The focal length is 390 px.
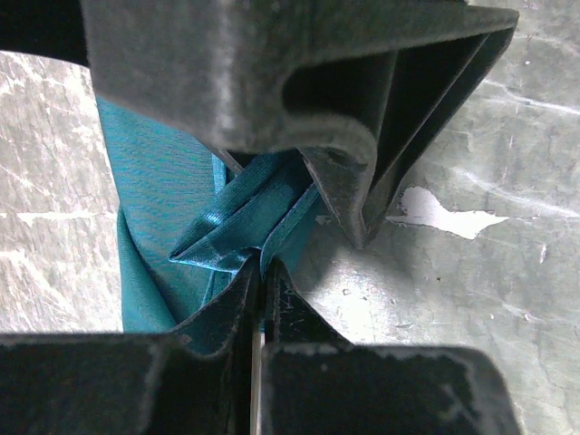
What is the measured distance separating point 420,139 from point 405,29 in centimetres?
7.5

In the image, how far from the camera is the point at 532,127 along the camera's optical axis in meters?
0.121

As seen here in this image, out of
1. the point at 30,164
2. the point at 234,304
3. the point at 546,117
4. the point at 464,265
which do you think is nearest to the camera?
the point at 234,304

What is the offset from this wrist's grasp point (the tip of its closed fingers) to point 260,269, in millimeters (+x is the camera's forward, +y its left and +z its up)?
(-20, 1, 1)

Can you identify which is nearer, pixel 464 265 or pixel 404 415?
pixel 404 415

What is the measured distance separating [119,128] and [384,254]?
148mm

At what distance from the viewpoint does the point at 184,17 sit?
29 millimetres

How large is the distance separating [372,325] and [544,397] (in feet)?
0.206

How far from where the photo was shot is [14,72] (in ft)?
0.864

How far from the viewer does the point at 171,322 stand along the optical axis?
19.4 cm

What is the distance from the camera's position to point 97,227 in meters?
0.247

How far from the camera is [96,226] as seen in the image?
248mm

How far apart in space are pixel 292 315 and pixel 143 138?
14.4cm

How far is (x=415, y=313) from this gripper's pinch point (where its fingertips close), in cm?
6.0

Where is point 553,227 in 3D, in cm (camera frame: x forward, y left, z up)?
(12.3, -8.3, -0.3)

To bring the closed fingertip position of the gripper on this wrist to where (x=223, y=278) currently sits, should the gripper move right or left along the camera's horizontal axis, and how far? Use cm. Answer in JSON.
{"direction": "left", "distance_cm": 2.3}

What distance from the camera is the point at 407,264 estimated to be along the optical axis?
14.9 centimetres

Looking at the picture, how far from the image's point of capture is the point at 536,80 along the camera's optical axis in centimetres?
11.8

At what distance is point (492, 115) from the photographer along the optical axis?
12.6 cm

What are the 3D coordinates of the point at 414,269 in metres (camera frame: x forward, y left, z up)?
(0.148, -0.047, -0.020)

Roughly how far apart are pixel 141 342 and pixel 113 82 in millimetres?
24

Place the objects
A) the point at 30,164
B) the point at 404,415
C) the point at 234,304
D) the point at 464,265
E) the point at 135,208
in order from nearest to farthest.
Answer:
the point at 404,415 < the point at 234,304 < the point at 464,265 < the point at 135,208 < the point at 30,164

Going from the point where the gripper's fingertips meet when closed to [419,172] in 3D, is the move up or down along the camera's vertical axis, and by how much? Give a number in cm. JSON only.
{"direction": "up", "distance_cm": 3.4}

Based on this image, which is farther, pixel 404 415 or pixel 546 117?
pixel 546 117

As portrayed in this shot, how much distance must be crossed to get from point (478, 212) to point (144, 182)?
15.5cm

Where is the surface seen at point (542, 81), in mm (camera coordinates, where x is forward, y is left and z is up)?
(117, -75, 41)

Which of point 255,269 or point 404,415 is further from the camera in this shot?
point 255,269
